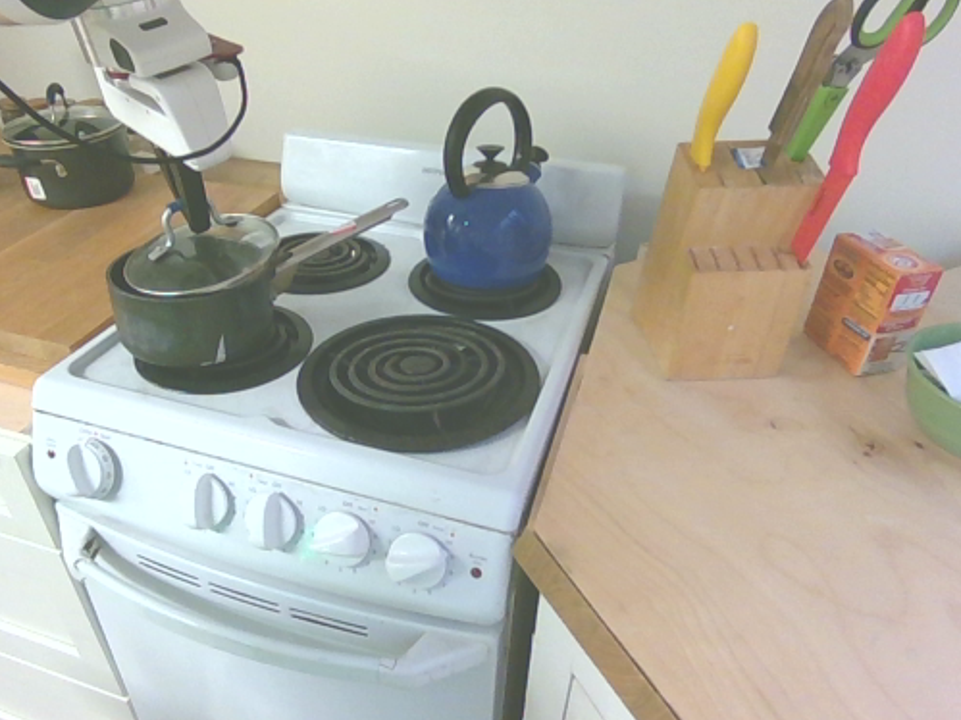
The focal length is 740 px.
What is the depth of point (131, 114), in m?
0.68
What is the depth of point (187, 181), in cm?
69.2
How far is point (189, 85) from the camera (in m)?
0.58
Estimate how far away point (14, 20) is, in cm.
51.2
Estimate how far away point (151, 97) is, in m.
0.62
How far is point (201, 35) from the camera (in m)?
0.58
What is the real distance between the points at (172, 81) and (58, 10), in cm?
9.2
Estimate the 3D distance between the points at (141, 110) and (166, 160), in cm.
5.1
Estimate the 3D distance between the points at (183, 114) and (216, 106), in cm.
2.8
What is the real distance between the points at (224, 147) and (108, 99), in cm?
18.4
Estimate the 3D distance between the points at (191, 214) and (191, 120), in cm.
14.4
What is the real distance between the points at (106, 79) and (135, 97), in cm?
6.8
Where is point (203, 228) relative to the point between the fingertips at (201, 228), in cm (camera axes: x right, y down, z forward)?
0.4, 0.1, -0.8
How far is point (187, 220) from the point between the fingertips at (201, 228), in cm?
1.8
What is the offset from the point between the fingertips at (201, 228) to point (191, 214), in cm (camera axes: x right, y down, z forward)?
-0.2, -0.8, -2.6
